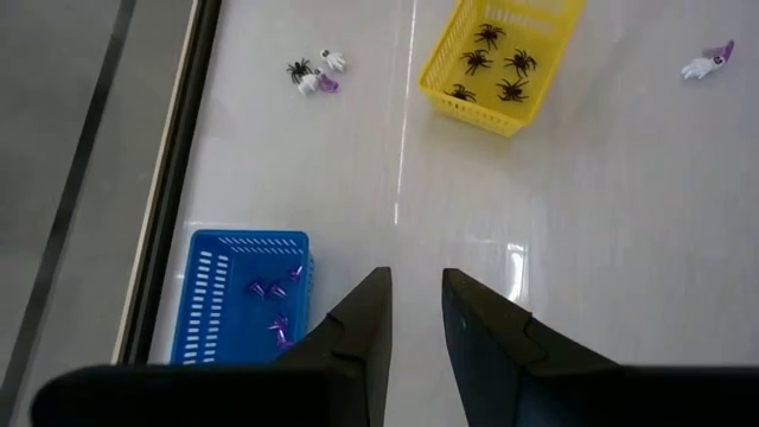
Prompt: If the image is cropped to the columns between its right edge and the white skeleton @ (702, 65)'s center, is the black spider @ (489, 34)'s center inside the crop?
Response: no

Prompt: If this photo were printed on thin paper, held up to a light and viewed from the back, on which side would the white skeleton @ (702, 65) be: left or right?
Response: left

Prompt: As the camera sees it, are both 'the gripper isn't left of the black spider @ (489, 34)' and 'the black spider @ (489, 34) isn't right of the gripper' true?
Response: no

